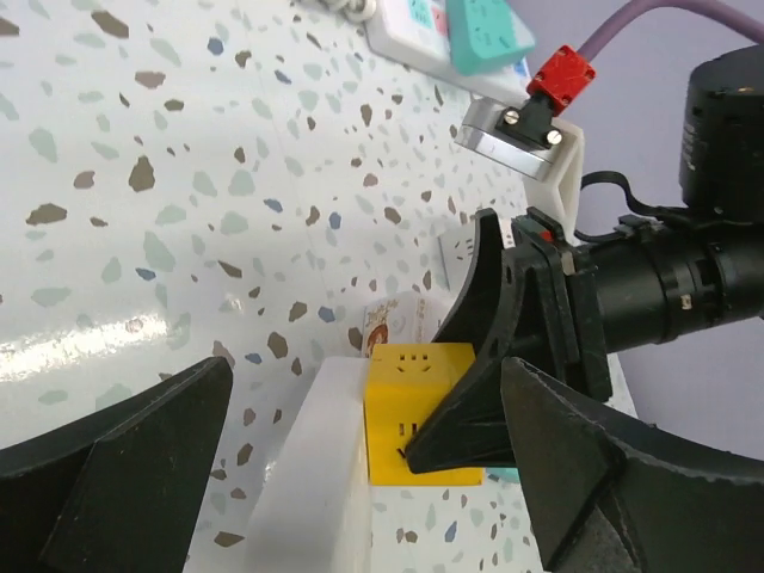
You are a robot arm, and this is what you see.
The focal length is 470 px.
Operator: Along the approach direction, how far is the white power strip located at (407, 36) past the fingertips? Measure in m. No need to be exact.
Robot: 0.43 meters
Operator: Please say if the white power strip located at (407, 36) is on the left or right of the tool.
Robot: Right
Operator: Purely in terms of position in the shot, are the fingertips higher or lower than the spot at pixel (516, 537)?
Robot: Higher
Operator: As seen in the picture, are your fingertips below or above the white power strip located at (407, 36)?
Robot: Below
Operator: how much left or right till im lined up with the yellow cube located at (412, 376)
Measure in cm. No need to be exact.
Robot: Right: 2 centimeters
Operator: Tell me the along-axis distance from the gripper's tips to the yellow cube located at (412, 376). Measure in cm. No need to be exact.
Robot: 4 centimeters
